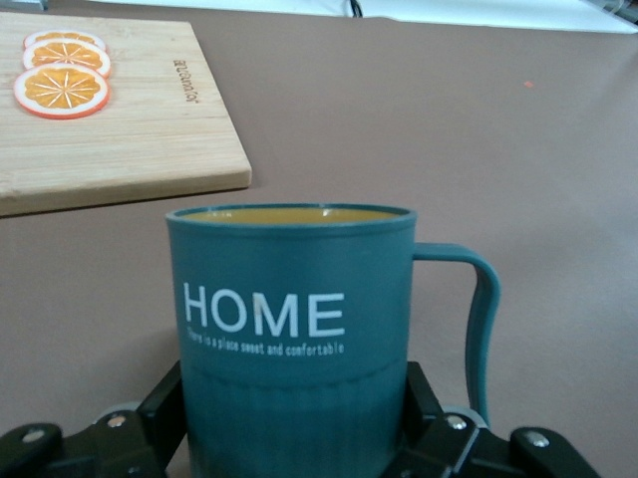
depth of the board at pixel (110, 129)
A. 0.259 m B. 0.145 m C. 0.465 m D. 0.081 m
A
depth of point (160, 164)
A. 0.249 m B. 0.387 m C. 0.604 m D. 0.160 m
A
depth of the slices at pixel (60, 88)
A. 0.270 m B. 0.498 m
A
depth of the teal cup at pixel (294, 339)
A. 0.096 m B. 0.017 m C. 0.030 m D. 0.054 m
A
depth of point (72, 386)
A. 0.691 m B. 0.166 m C. 0.339 m
B
